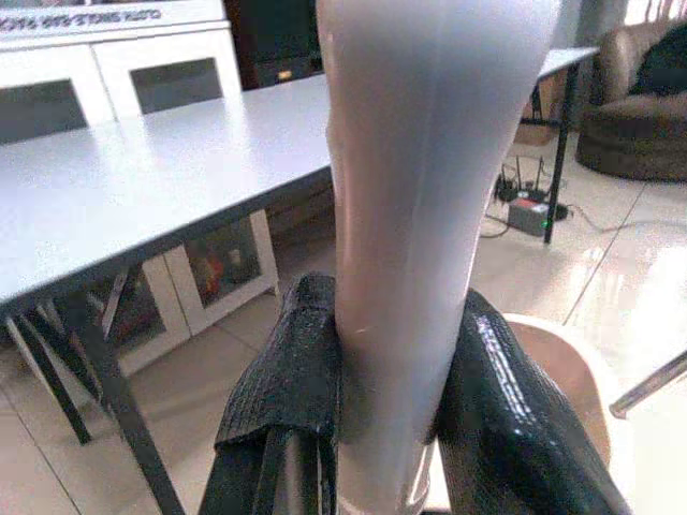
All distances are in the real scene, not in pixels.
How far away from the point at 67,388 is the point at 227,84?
0.826 meters

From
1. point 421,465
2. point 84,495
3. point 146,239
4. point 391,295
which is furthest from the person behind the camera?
point 84,495

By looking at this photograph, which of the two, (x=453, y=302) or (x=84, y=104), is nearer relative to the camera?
(x=453, y=302)

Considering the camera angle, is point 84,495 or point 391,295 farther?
point 84,495

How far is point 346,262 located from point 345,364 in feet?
0.062

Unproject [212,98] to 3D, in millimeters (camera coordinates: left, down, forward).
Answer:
(341, -412, 1117)

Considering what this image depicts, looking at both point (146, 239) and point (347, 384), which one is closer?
point (347, 384)

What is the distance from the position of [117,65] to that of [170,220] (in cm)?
73.0

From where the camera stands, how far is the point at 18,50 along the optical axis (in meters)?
0.822

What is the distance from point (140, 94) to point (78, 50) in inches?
5.39

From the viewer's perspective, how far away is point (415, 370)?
6.7 centimetres

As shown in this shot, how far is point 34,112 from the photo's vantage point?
0.855 metres

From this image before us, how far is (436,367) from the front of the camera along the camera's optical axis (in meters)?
0.068

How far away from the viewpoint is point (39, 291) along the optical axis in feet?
1.072

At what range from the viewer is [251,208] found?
0.450 metres

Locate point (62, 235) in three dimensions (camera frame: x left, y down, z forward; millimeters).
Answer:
(261, -22, 404)

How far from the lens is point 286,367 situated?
0.062 metres

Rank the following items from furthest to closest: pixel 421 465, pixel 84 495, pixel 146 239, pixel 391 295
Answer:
pixel 84 495
pixel 146 239
pixel 421 465
pixel 391 295

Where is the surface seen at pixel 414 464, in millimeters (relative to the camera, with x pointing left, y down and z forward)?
(-13, 40, 85)

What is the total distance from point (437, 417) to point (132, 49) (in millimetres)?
1112

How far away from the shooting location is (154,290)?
3.553ft

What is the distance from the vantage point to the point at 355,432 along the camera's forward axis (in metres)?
0.078

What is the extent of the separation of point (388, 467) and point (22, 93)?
41.08 inches
